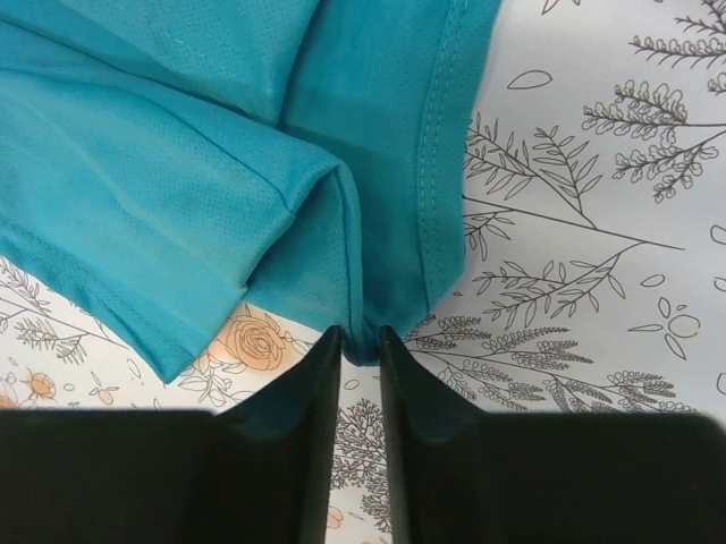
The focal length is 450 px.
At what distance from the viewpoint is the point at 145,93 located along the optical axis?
0.504ft

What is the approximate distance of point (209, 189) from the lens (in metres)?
0.149

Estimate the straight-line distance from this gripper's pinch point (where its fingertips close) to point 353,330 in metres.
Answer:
0.008

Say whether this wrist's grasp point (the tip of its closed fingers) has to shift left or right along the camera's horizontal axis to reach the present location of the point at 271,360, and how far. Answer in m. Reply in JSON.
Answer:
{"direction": "left", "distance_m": 0.038}

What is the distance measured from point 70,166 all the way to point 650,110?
0.663 feet

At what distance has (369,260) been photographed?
15.8 centimetres

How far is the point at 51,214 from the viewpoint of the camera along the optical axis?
0.191m

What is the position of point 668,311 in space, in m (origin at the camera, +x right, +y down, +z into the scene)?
(0.093, 0.010, 0.135)

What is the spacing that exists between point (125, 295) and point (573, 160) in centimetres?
18.9

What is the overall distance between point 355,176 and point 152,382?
0.151 metres

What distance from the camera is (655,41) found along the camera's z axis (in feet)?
0.369

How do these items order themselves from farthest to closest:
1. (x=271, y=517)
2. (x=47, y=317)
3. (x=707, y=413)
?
1. (x=47, y=317)
2. (x=707, y=413)
3. (x=271, y=517)

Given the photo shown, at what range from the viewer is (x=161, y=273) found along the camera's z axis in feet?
0.603

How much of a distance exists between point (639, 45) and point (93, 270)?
221mm

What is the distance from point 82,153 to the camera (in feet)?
0.540

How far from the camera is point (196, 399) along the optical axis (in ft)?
0.701

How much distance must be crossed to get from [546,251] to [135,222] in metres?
0.151

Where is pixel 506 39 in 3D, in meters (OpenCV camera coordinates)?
(0.040, -0.066, 0.122)

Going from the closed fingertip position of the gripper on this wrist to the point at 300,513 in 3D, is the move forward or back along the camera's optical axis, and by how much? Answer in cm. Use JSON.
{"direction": "back", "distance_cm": 8.5}

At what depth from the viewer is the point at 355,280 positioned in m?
0.150

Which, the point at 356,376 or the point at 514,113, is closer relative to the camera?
the point at 514,113

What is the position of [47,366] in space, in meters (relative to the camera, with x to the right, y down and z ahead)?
(-0.173, 0.049, 0.242)

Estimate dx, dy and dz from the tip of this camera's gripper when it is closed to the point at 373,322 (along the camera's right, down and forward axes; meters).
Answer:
(0.005, -0.003, 0.012)

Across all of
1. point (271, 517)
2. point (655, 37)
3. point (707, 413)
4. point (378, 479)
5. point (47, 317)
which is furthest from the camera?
point (47, 317)

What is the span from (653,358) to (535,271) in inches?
1.85

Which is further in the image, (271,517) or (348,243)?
(348,243)

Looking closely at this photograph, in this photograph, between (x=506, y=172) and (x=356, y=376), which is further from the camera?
(x=356, y=376)
